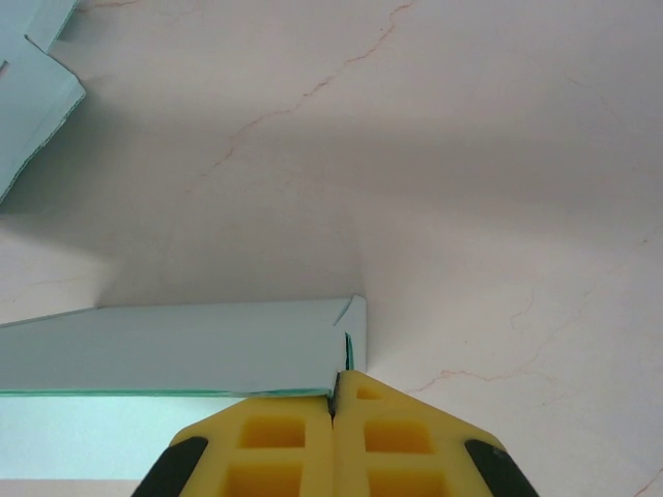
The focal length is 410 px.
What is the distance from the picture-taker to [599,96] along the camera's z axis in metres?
0.202

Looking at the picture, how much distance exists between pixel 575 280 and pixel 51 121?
11.82 inches

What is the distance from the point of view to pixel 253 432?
0.230ft

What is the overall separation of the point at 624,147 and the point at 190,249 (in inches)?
9.07

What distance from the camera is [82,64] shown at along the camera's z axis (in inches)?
9.29

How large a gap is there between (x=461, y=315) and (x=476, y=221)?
49 mm

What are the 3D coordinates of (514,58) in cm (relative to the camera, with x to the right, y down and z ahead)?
(9.5, -9.8, 20.8)

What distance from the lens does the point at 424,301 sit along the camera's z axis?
0.209 m

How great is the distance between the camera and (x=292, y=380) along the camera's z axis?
8.5 centimetres

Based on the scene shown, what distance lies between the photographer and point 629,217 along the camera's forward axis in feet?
0.652

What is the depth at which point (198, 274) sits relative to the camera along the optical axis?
224mm

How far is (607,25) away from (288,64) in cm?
16.4

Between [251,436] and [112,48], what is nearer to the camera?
[251,436]

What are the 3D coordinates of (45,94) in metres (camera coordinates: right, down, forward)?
(-0.167, -0.091, 0.237)

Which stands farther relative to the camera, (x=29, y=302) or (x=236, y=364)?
(x=29, y=302)

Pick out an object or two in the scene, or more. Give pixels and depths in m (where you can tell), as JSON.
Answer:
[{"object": "sheet", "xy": [26, 72], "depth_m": 0.239}, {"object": "box wall", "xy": [177, 347]}]

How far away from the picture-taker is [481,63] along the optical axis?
0.688ft

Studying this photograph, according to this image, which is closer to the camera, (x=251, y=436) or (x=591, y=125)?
(x=251, y=436)
